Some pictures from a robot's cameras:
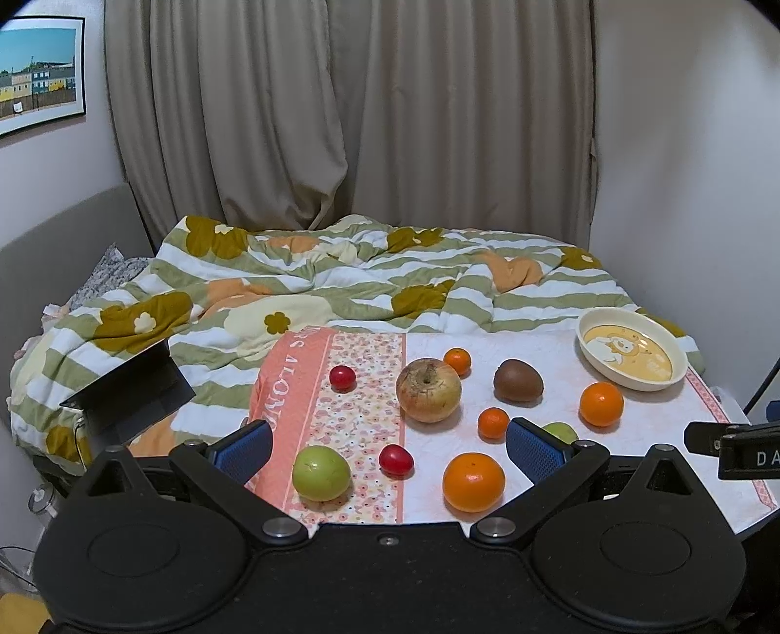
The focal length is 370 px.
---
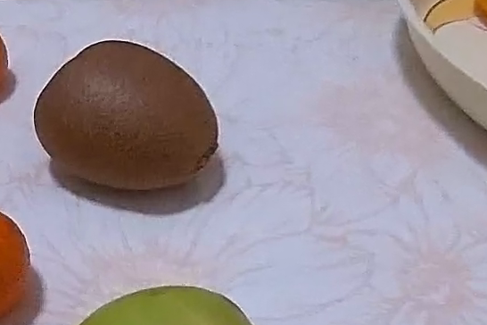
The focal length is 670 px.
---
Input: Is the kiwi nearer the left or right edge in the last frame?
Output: left
